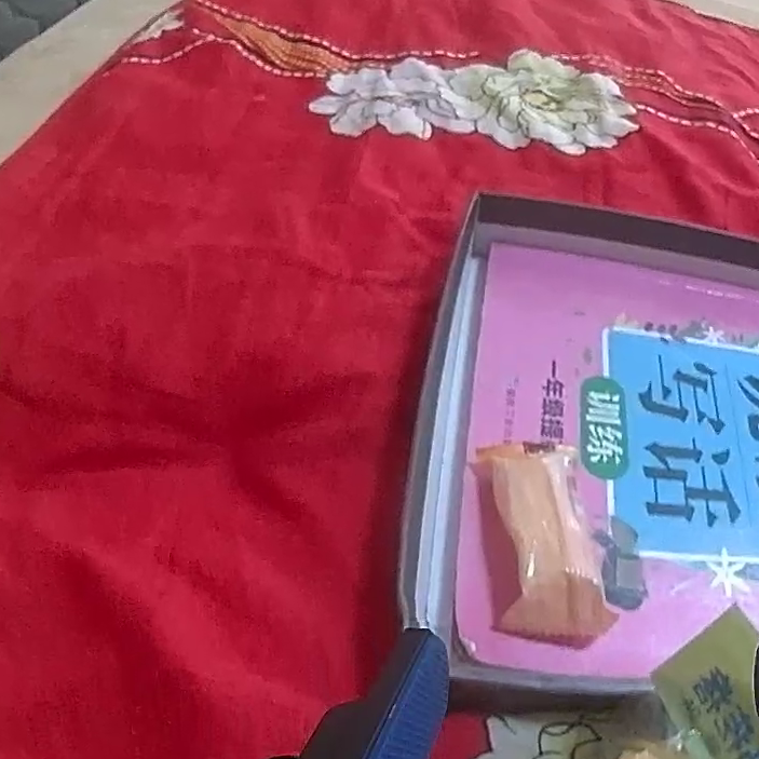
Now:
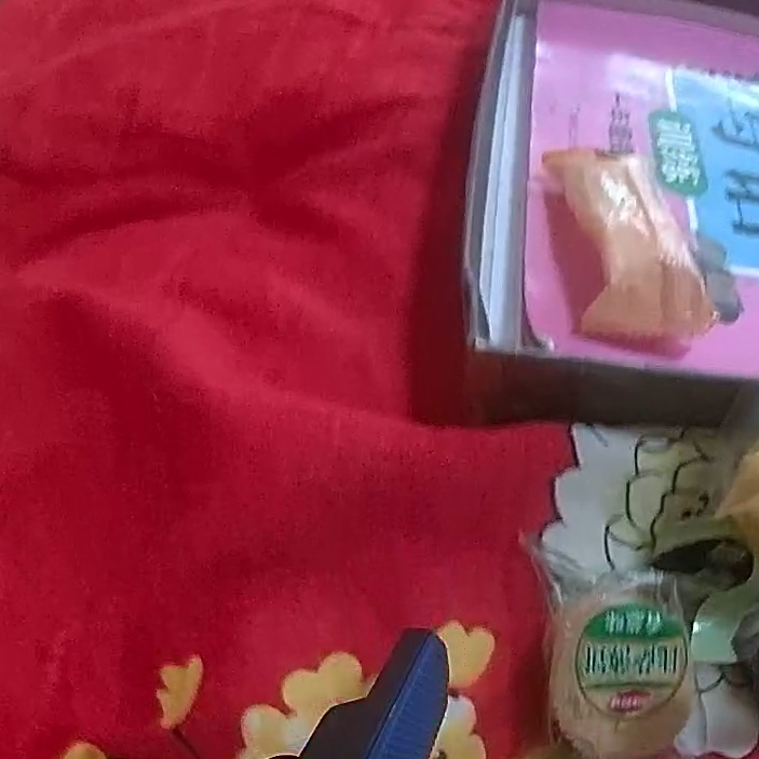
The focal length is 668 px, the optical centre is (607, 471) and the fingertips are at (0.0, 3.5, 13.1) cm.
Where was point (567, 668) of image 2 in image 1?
out of view
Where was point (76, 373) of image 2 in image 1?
[85, 627]
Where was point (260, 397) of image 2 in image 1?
[240, 684]
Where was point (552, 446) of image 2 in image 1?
[470, 734]
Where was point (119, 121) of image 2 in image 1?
[109, 364]
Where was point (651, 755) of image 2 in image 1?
out of view
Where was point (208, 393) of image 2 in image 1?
[198, 678]
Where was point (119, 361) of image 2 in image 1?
[122, 630]
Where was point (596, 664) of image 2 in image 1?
out of view
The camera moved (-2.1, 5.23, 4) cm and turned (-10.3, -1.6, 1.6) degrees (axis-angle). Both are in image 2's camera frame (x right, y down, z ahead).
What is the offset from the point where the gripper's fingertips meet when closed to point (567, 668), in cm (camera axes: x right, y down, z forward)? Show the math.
Same point in image 1: out of view, so can't triangulate
Depth ≈ 13.5 cm
Right of the camera = (x - centre x) · depth / focal length = (567 - 607) · 13.5 / 668 = -0.8 cm
Down from the camera = (y - centre y) · depth / focal length = (668 - 471) · 13.5 / 668 = 4.0 cm
From the fingertips = (right, down, depth) - fingertips = (-0.8, 4.0, 13.5) - (0.0, 3.5, 13.1) = (-0.8, 0.5, 0.4) cm
Is that point where the fingertips would close? yes
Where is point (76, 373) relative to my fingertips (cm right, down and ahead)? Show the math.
Same point in image 1: (85, 627)
Lens distortion: too large to triangulate
Depth ≈ 13.9 cm
Right of the camera ≈ -14.6 cm
Down from the camera ≈ -2.7 cm
From the fingertips = (right, down, depth) - fingertips = (-14.6, -2.7, 13.9) - (0.0, 3.5, 13.1) = (-14.6, -6.2, 0.8) cm
Is that point where the fingertips would close? no
